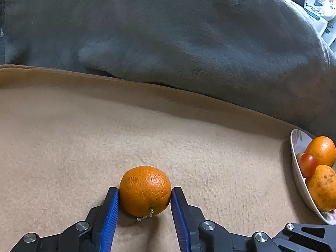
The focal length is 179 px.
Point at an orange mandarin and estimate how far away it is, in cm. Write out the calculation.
Position in the image: (145, 191)
Endpoints: (136, 167), (153, 216)
Span in pixels = √((153 − 136)² + (216 − 167)²) = 52 px
Real span ≈ 3.4 cm
Depth = focal length × real span / span in pixels = 179 × 3.4 / 52 = 11.7 cm
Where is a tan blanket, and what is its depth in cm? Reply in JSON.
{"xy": [47, 142], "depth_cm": 13.9}
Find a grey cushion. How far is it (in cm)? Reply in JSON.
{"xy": [164, 17], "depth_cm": 13.3}
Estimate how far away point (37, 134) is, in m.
0.140
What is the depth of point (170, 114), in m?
0.194
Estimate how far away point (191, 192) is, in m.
0.147
